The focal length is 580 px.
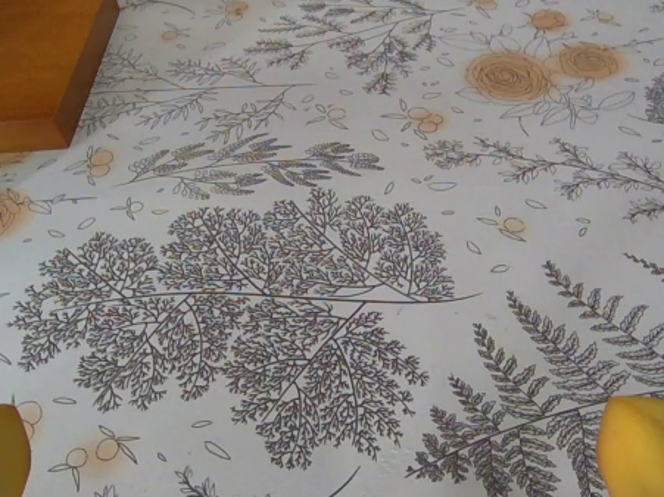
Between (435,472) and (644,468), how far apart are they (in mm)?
88

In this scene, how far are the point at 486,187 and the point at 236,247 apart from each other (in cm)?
10.2

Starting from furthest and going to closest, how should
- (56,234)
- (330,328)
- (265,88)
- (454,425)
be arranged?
(265,88)
(56,234)
(330,328)
(454,425)

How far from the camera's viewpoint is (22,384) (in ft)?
0.609

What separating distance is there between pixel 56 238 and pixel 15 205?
30 mm

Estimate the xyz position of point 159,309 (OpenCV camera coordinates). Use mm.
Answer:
(-61, 21, 202)

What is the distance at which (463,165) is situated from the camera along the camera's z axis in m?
0.240

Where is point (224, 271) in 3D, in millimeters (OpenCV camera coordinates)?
(-40, 8, 211)

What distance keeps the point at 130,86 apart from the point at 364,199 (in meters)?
0.139

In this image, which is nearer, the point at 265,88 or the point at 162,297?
the point at 162,297

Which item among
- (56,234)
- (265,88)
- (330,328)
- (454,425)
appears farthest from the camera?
(265,88)

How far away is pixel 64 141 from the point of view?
0.822ft

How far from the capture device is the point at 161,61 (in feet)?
0.959

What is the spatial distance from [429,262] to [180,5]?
22.6 cm

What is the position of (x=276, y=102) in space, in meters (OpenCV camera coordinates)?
(-0.027, -0.070, 0.269)

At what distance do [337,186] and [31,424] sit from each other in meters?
0.138

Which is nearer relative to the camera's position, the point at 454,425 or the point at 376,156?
the point at 454,425

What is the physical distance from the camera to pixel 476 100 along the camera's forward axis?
0.265 meters

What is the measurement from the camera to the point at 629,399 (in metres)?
0.090

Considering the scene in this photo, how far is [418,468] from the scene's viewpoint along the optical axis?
16.8 centimetres

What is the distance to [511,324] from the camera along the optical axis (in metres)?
0.195

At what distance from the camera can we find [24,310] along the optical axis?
203 mm

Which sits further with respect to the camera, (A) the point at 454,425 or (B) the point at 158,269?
(B) the point at 158,269
